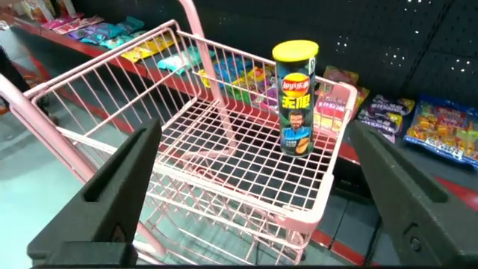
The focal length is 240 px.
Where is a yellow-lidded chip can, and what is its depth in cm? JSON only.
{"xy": [294, 53], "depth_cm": 36.2}
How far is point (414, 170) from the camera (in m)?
0.089
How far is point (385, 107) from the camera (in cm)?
71.9
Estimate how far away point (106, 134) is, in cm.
147.7
